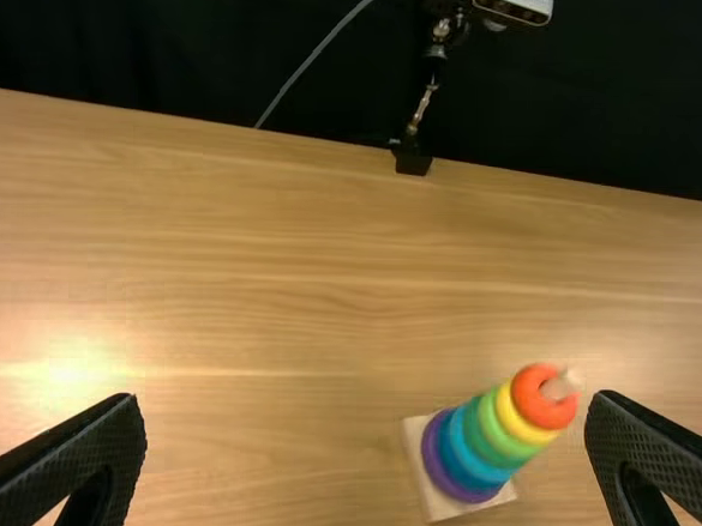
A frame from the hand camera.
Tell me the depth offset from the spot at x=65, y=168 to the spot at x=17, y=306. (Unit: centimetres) about -10.5 cm
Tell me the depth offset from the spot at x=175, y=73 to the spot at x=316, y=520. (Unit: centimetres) about -35.1 cm
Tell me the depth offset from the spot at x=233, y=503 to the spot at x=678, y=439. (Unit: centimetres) about -29.0 cm
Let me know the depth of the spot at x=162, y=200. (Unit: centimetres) about 51.6 cm
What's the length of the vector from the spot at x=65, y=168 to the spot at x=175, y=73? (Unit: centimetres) about 28.2 cm
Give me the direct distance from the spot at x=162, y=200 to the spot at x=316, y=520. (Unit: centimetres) about 35.7 cm
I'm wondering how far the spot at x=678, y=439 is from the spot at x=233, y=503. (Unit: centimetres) about 35.6 cm
